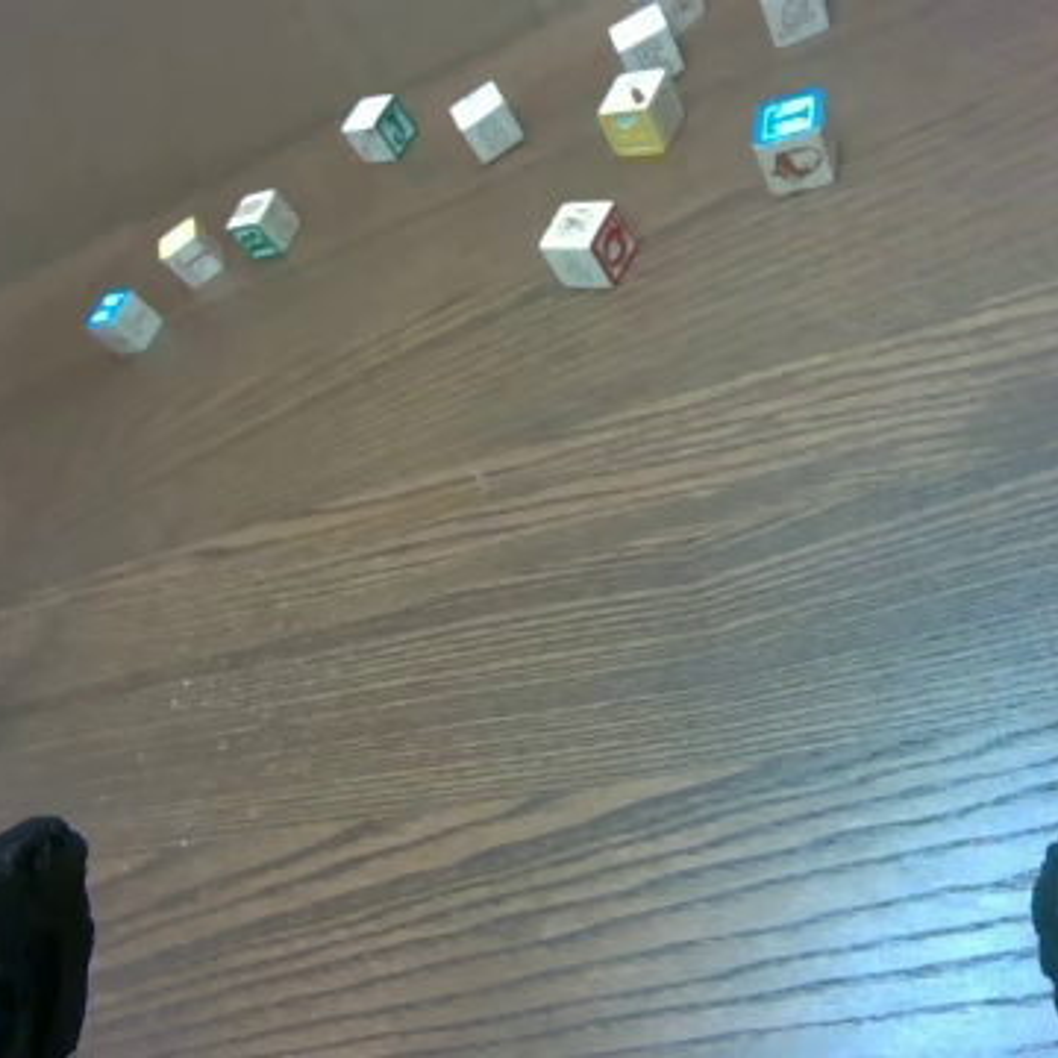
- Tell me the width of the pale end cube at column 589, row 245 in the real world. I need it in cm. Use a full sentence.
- The pale end cube at column 589, row 245 is roughly 4.5 cm across.
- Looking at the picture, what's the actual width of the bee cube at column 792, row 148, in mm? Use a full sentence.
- To fit around the bee cube at column 792, row 148, the fingers should spread 30 mm.
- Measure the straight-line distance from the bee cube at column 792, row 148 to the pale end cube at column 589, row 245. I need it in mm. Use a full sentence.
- The pale end cube at column 589, row 245 lies at a distance from the bee cube at column 792, row 148 of about 99 mm.
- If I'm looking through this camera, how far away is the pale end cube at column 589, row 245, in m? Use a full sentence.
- The distance from the camera to the pale end cube at column 589, row 245 is 0.439 m.
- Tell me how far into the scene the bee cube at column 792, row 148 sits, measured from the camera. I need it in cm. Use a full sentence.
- Measured from the camera, the bee cube at column 792, row 148 is 41.8 cm away.
